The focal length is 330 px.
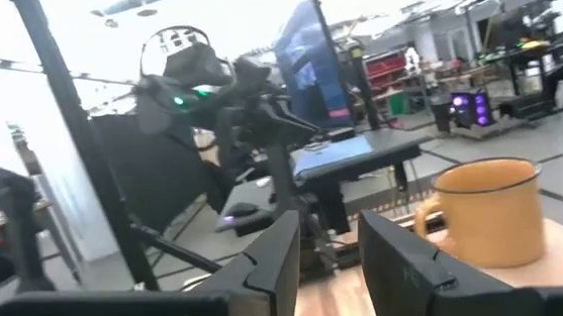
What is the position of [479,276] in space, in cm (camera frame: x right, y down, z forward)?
(3.8, 2.3, 6.0)

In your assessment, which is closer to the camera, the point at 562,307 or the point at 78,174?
the point at 562,307

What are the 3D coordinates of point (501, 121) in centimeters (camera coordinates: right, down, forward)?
(286.5, -47.4, 410.1)

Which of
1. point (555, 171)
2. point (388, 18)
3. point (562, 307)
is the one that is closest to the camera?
point (562, 307)

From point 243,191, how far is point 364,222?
132.5cm

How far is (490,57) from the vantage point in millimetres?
4217

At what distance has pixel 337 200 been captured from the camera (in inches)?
40.68

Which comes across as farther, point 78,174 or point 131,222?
point 78,174

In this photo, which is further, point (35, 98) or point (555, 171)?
point (35, 98)

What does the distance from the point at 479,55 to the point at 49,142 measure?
5608mm

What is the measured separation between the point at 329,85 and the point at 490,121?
3.972 metres

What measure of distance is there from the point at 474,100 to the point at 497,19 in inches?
42.55

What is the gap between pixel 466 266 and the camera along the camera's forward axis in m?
0.063

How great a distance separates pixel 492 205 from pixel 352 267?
0.441 m

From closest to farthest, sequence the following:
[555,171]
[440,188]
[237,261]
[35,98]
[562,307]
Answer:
1. [562,307]
2. [237,261]
3. [440,188]
4. [555,171]
5. [35,98]

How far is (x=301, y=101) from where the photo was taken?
52.91 inches

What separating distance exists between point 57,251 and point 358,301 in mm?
4316

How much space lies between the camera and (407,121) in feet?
16.235

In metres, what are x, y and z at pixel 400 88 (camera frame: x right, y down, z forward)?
(1.790, -1.044, 4.836)

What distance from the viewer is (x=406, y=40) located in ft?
15.295

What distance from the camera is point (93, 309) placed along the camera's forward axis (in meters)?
0.036

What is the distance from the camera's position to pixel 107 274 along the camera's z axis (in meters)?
3.609

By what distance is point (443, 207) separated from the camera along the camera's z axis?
36.8 cm
